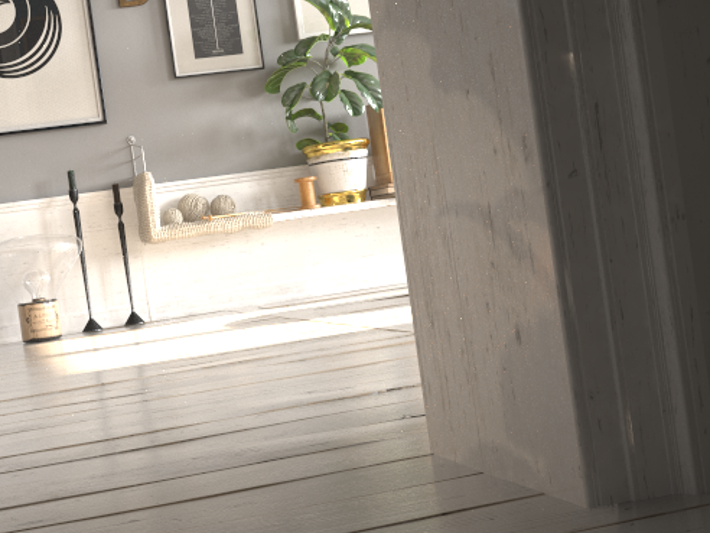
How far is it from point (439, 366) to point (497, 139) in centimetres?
36

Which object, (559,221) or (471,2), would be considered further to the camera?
(471,2)

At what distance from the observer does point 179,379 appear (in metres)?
3.00

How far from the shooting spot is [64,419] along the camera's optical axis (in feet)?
8.27

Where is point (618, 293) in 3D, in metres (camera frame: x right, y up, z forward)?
(0.26, -0.03, 1.29)

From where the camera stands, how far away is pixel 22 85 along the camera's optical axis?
5.39 meters

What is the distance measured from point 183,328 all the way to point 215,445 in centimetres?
284

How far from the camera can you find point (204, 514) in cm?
148

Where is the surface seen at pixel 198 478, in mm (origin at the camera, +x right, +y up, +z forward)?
(-210, -284, 1700)

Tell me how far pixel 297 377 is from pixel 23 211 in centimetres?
302

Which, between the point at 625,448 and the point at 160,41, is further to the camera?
the point at 160,41

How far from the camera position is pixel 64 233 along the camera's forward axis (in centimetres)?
546

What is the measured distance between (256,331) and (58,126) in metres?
1.79

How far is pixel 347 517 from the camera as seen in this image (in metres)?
1.37

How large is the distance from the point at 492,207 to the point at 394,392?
3.15 feet

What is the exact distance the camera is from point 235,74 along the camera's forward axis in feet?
18.7

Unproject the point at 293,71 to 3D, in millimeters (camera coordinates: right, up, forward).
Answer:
(-280, 886, 5793)

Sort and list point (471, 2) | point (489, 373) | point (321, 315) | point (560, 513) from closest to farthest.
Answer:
1. point (560, 513)
2. point (471, 2)
3. point (489, 373)
4. point (321, 315)

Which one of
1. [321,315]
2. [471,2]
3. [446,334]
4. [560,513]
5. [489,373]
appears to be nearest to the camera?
[560,513]

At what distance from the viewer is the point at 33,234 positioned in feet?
17.8

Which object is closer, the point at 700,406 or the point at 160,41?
the point at 700,406

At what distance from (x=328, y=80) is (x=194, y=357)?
2200mm

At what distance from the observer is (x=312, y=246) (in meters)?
5.81
